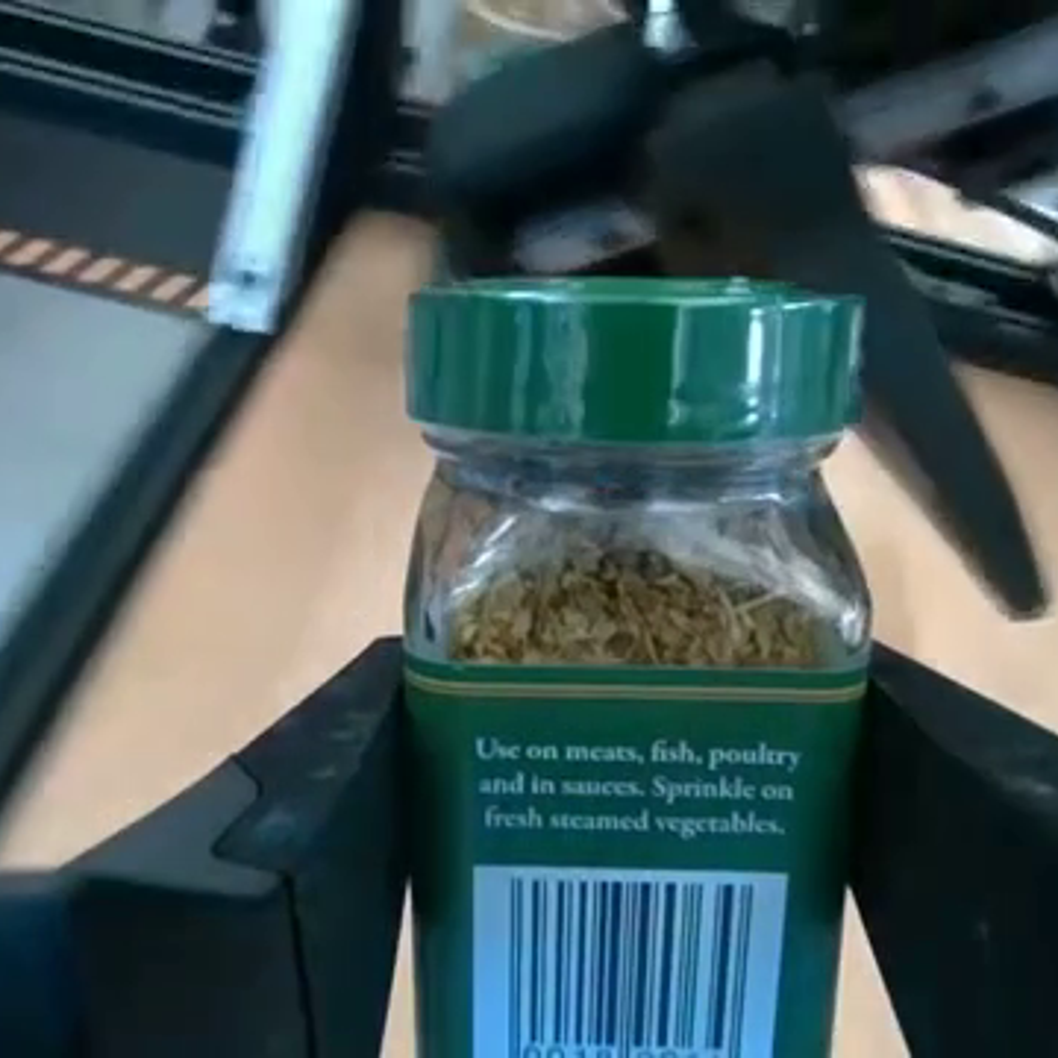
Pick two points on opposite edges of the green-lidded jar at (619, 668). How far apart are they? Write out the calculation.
Actual span ≈ 3.9 cm
Endpoints: (407, 668), (865, 668)
Span in pixels = 865 − 407 = 458 px
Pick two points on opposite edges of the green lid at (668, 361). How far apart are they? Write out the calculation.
Actual span ≈ 3.8 cm
Endpoints: (409, 361), (856, 361)
Span in pixels = 856 − 409 = 447 px
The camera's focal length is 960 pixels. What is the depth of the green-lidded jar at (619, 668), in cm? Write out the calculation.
Distance = focal length × actual span ÷ span in pixels = 960 × 3.9 ÷ 458 = 8.2 cm
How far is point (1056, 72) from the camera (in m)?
0.146
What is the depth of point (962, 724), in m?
0.081
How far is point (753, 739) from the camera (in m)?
0.079
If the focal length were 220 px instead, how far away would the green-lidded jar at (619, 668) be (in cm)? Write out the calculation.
Distance = focal length × actual span ÷ span in pixels = 220 × 3.9 ÷ 458 = 1.9 cm
